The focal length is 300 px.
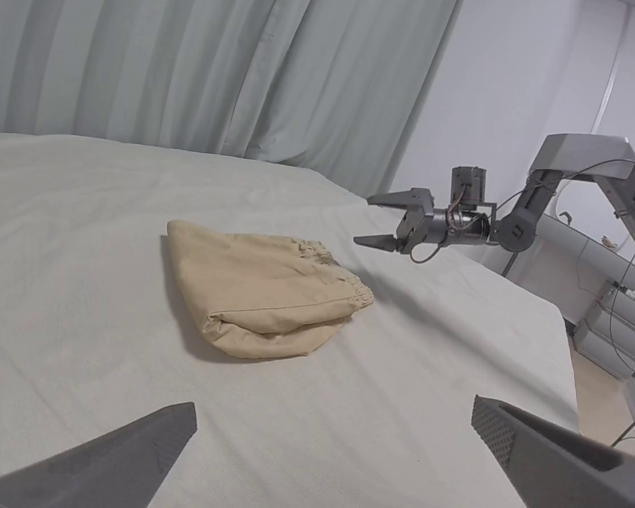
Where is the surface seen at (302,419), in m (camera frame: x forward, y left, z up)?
(0.253, 0.015, -0.153)

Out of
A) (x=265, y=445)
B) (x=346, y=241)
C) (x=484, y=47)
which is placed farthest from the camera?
(x=484, y=47)

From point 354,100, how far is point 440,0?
105.1 centimetres

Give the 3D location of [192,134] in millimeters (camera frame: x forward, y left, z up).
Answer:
(1173, 536, 513)

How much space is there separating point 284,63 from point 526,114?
165.7cm

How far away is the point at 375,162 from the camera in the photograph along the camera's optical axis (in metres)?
2.01

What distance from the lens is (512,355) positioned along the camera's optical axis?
48.8 cm

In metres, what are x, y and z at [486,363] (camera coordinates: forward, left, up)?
(0.436, -0.282, -0.183)

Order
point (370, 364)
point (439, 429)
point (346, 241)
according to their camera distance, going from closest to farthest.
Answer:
point (439, 429), point (370, 364), point (346, 241)

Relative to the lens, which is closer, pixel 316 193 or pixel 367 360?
pixel 367 360

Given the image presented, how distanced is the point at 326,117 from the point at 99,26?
114.7 centimetres

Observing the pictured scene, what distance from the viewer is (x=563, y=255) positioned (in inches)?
78.52

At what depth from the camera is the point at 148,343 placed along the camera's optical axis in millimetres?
262

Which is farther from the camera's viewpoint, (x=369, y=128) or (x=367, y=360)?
(x=369, y=128)

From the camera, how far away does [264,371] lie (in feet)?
0.95

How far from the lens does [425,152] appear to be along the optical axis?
2.07m

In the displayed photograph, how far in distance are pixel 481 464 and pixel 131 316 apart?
1.336ft

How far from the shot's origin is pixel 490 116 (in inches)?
70.42

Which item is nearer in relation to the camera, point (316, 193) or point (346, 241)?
point (346, 241)

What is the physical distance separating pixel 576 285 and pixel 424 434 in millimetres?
2643

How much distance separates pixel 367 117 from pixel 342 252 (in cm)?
143.4

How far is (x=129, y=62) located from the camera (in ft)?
2.70

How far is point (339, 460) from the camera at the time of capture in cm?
22.5
